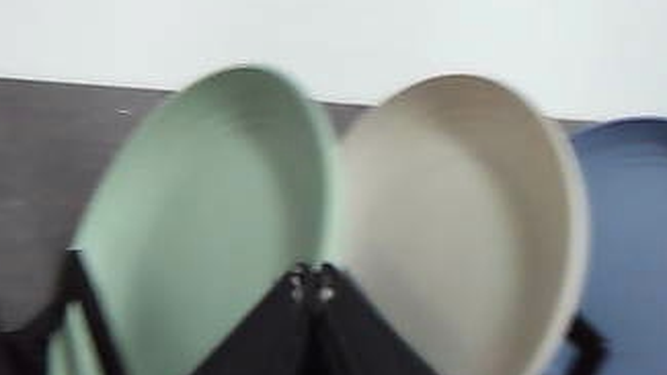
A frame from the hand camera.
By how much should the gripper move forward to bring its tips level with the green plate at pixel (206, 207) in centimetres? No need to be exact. About 30 cm
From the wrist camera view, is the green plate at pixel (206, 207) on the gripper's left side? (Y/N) Y
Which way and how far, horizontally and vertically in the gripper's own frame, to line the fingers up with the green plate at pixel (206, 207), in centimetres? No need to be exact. Left: 5 cm, down: 14 cm
